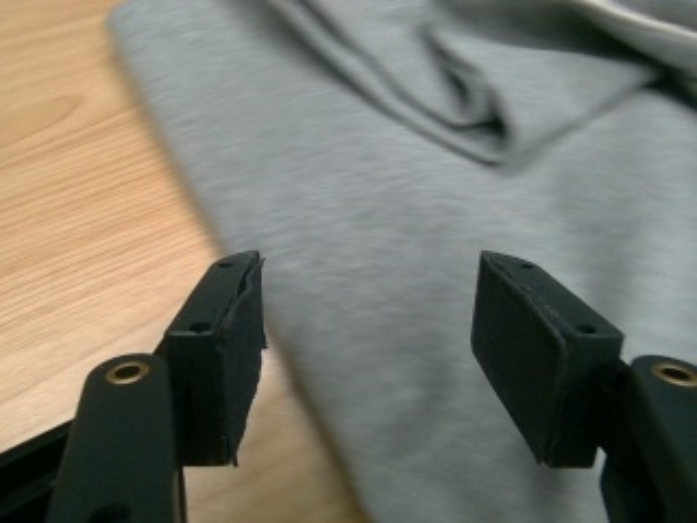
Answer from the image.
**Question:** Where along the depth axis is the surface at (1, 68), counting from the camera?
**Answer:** Roughly 6.9 inches

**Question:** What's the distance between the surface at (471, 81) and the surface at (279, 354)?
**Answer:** Roughly 4.6 inches

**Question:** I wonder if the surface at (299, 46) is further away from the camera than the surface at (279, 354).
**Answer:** Yes

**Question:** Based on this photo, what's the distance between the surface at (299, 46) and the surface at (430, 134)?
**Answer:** Roughly 2.5 inches

